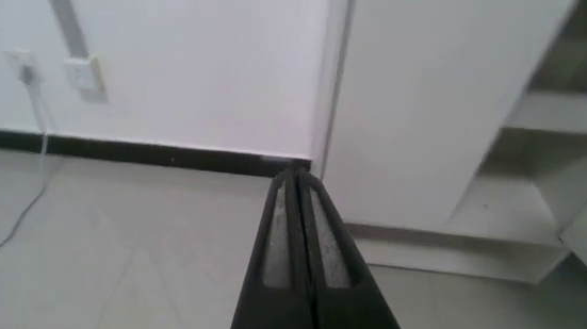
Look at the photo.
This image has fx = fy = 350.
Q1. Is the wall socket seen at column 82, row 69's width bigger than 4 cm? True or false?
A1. true

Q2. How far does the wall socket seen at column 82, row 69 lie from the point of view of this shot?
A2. Somewhere near 712 mm.

